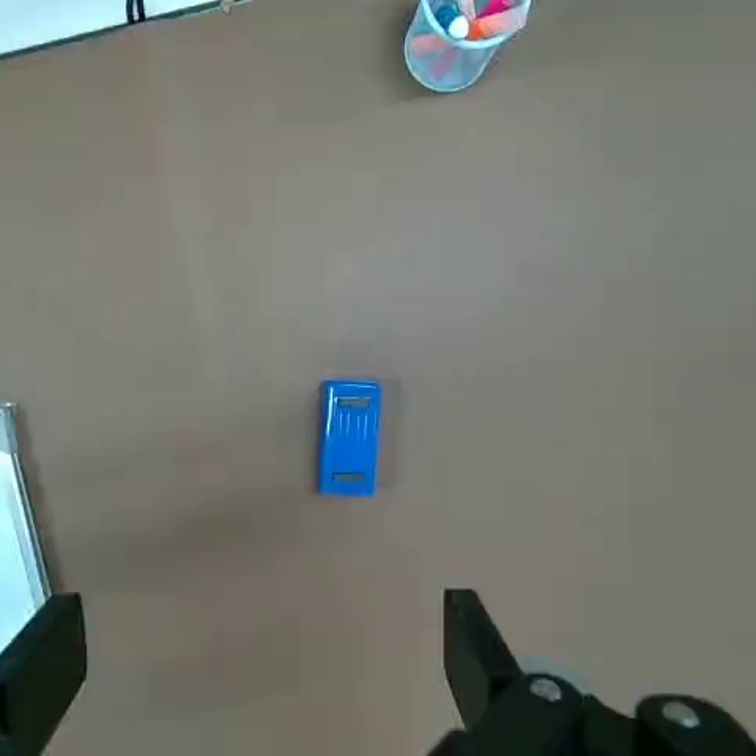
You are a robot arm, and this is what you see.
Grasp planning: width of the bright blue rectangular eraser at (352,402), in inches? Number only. 2.0
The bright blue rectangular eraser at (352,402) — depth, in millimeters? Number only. 563
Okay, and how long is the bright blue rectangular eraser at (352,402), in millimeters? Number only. 107
